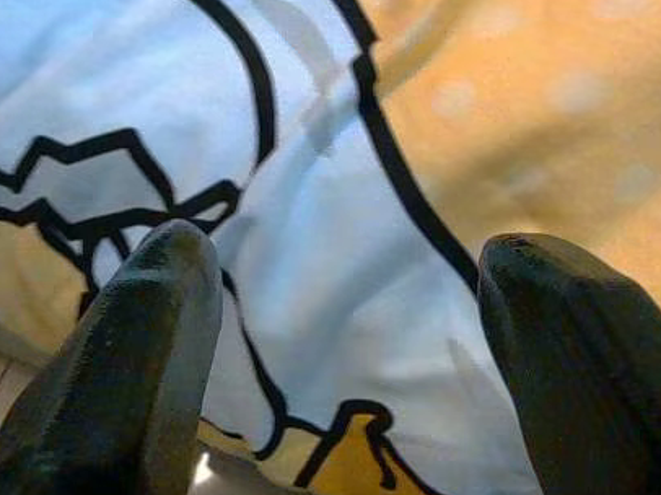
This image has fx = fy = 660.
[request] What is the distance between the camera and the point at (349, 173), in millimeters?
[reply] about 181 millimeters
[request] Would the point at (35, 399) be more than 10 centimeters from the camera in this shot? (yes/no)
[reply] no
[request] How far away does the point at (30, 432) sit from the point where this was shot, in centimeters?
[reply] about 6.2 centimeters
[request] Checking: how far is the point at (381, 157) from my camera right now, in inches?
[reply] about 7.0 inches
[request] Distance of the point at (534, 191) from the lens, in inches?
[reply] about 6.8 inches
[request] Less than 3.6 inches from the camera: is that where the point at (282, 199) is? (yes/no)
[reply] no
